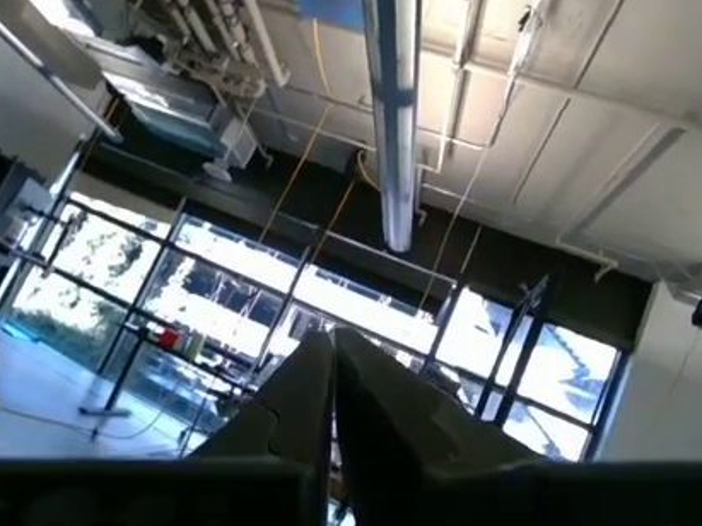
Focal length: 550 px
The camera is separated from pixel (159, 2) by 383.0 cm.
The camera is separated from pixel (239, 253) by 517.6 cm.
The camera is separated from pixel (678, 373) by 498.7 cm.
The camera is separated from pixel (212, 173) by 543.0 cm.
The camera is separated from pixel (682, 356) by 503.3 cm.
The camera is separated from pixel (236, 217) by 531.5 cm.
